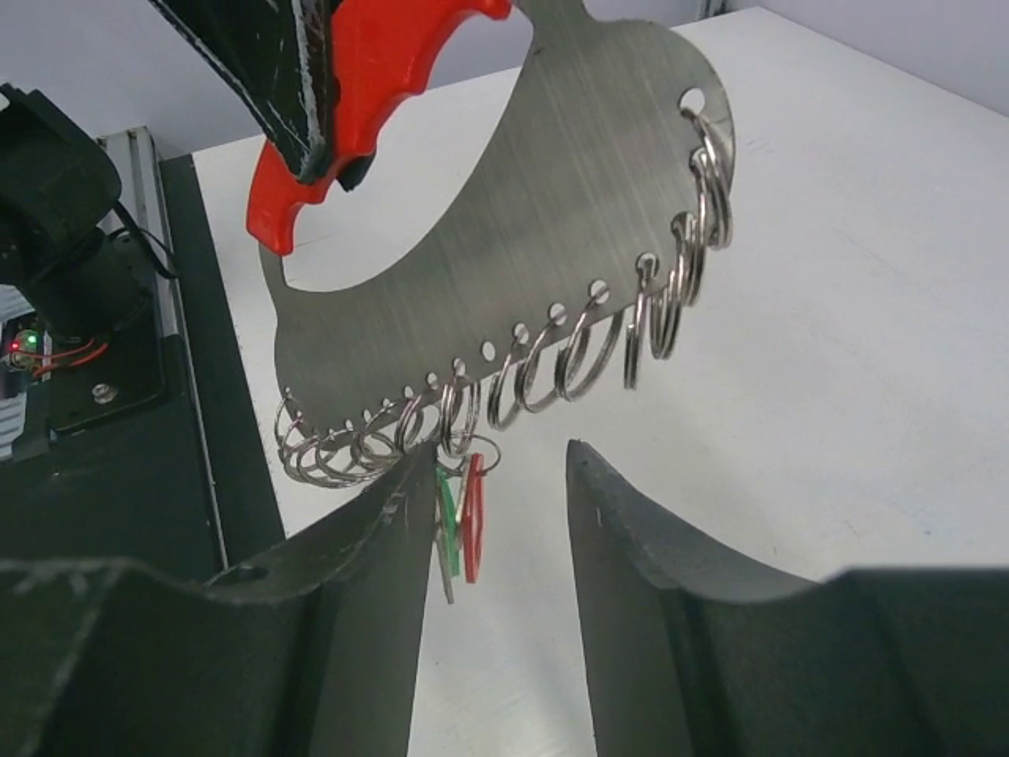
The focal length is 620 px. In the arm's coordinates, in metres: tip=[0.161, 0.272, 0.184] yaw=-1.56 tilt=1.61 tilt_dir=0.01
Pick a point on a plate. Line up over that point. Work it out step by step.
Plate: pixel (505, 221)
Where the gripper would land: (500, 459)
Offset right in the image: about 0.004 m
Offset up in the image: about 0.018 m
Image right, in the arm's axes = (cos(yaw), sin(yaw)) = (cos(-1.56), sin(-1.56)) = (0.011, -1.000)
Image up, in the arm's axes = (-sin(yaw), cos(yaw)) = (1.000, 0.011)
Move = offset right * image right + offset up * image up = 0.004 * (0.011, -1.000) + 0.018 * (1.000, 0.011) = (0.018, -0.004) m
Target = tip + move = (0.161, 0.272) + (0.018, -0.004) = (0.179, 0.268) m
Distance to move = sqrt(0.018^2 + (-0.004)^2) = 0.018 m
Lined up before moving (within 0.02 m)? 0.018 < 0.02, so yes
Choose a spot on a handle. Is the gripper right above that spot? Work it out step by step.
Handle: pixel (371, 79)
Where the gripper would land: (500, 459)
Offset right in the image: about -0.024 m
Offset up in the image: about 0.052 m
Image right, in the arm's axes = (cos(yaw), sin(yaw)) = (cos(-1.56), sin(-1.56)) = (0.011, -1.000)
Image up, in the arm's axes = (-sin(yaw), cos(yaw)) = (1.000, 0.011)
Move = offset right * image right + offset up * image up = -0.024 * (0.011, -1.000) + 0.052 * (1.000, 0.011) = (0.052, 0.025) m
Target = tip + move = (0.161, 0.272) + (0.052, 0.025) = (0.213, 0.297) m
Distance to move = sqrt(0.052^2 + 0.025^2) = 0.058 m
Lined up (within 0.02 m)? 0.058 >= 0.02, so no
